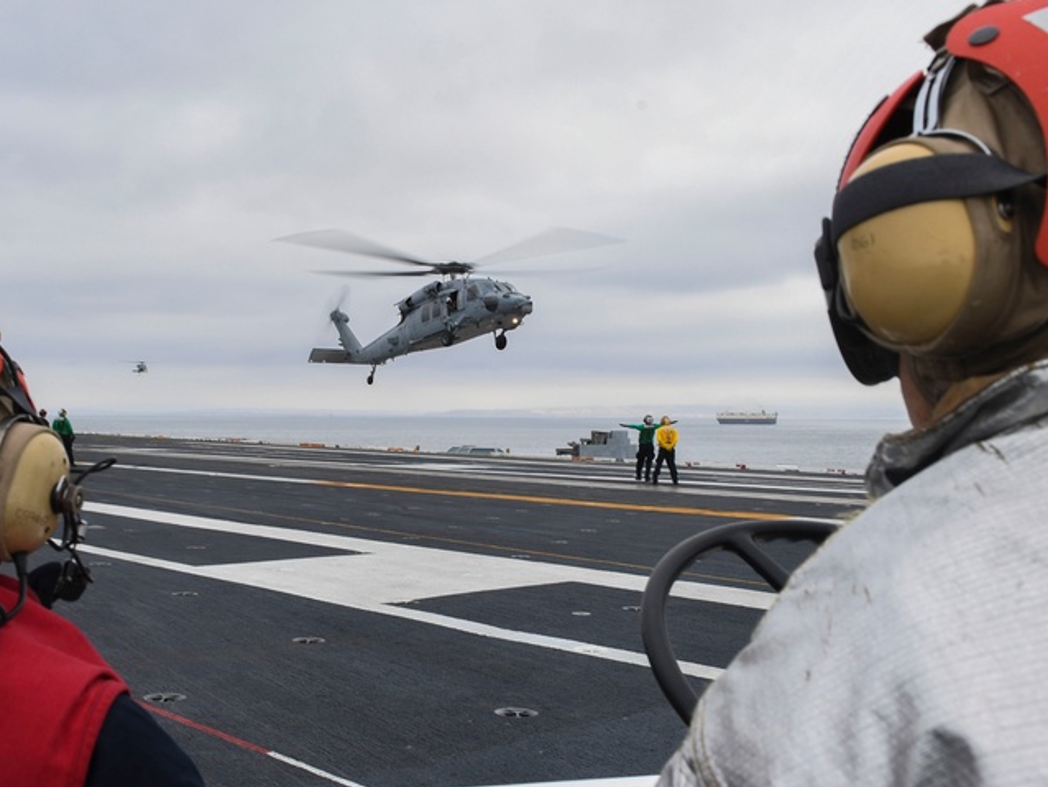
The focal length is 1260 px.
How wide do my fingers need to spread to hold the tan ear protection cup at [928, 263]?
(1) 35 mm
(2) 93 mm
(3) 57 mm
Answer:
(2) 93 mm
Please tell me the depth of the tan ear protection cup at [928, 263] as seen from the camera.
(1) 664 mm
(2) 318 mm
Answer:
(1) 664 mm
